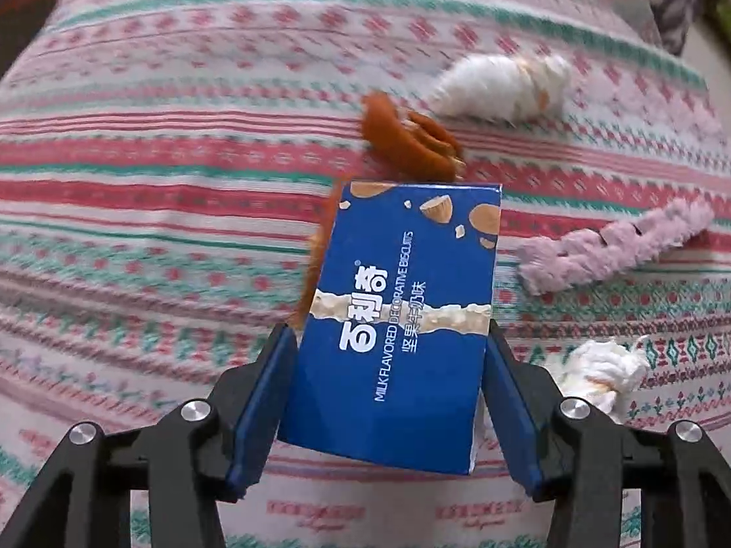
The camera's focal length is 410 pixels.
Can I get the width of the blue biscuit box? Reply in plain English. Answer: From the image, the width of the blue biscuit box is estimated at 0.054 m.
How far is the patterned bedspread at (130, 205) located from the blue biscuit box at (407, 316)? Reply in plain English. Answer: distance from the patterned bedspread to the blue biscuit box is roughly 0.154 m
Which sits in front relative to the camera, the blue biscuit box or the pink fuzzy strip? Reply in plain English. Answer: The nearer to the camera, of the blue biscuit box and the pink fuzzy strip, is the blue biscuit box.
